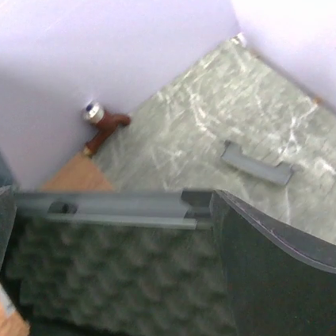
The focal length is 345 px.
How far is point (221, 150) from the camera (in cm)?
54.0
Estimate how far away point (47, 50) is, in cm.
51.9
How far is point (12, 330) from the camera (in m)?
0.547
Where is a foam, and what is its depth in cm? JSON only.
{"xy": [123, 273], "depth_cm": 35.8}
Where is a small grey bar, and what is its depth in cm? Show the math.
Position in the image: (256, 162)
Edge pixels: (222, 151), (290, 177)
Apparent size = √((290 - 222)² + (177 - 151)²) = 73 px
Physical size ≈ 10.3 cm
Distance from the camera = focal length × physical size / apparent size = 345 × 10.3 / 73 = 48.7 cm
